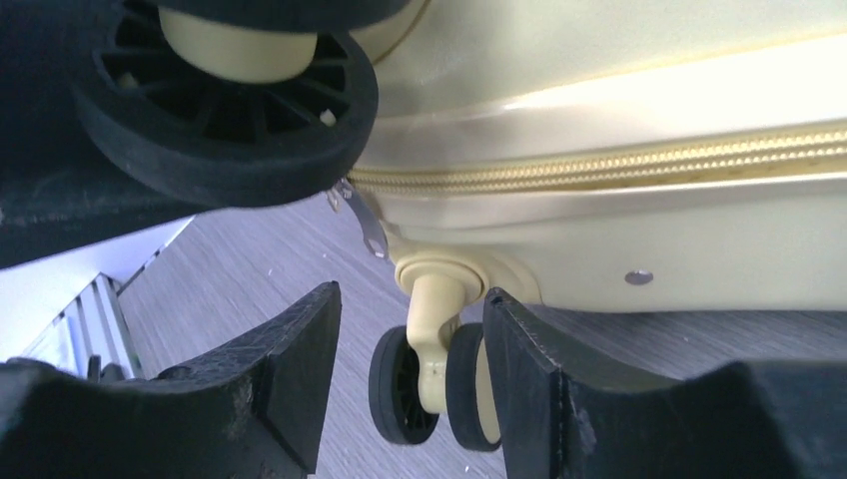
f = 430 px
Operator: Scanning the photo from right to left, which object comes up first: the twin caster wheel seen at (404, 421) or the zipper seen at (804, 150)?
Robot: the zipper
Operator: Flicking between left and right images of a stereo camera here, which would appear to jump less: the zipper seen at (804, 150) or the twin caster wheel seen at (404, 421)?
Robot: the twin caster wheel
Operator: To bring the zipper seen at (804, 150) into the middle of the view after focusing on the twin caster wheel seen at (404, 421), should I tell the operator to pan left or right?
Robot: right
